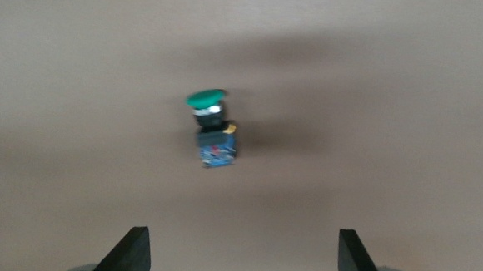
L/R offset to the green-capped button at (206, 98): left 50 mm
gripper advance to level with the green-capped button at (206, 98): 167 mm
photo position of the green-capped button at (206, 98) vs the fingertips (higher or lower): higher
